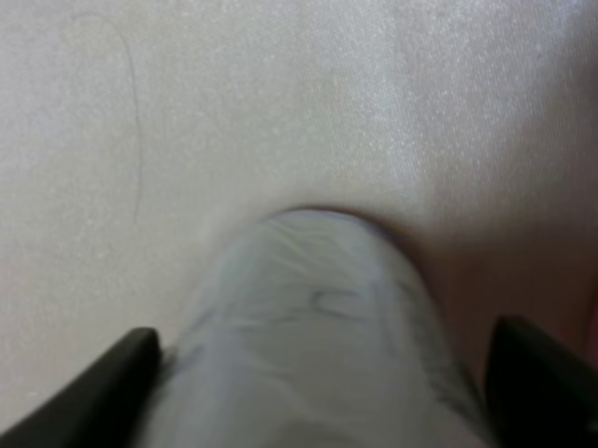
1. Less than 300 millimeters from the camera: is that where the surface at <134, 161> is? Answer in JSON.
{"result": true}
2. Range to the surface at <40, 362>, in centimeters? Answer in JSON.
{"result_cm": 16}
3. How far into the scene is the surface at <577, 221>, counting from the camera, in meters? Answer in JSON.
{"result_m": 0.14}
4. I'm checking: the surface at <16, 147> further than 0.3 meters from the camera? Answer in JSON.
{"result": false}
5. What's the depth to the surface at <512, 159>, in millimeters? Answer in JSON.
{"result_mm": 141}
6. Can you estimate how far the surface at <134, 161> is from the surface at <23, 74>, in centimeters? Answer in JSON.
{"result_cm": 3}
